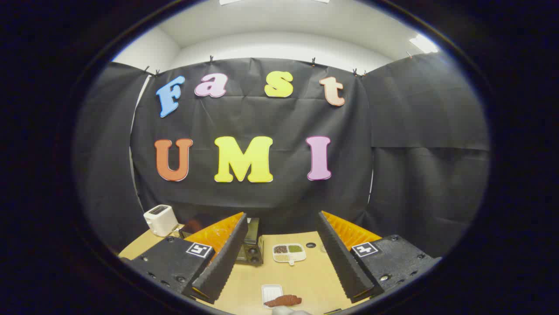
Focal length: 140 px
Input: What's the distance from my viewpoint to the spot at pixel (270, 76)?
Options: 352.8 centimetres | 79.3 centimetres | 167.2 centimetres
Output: 79.3 centimetres
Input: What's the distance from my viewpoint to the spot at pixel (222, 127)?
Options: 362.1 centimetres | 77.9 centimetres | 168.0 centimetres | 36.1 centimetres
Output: 77.9 centimetres
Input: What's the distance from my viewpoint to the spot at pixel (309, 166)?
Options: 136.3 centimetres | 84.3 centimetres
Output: 84.3 centimetres
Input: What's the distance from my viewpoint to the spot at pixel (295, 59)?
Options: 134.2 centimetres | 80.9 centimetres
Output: 80.9 centimetres
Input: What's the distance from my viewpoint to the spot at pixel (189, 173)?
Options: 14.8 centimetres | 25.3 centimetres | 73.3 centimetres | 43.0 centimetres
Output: 73.3 centimetres
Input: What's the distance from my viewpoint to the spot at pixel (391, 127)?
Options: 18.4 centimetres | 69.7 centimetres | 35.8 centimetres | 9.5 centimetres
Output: 69.7 centimetres
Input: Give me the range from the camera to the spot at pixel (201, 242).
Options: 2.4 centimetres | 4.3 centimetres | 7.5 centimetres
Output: 7.5 centimetres
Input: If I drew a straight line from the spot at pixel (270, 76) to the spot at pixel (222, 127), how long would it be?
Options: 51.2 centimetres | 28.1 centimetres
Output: 51.2 centimetres
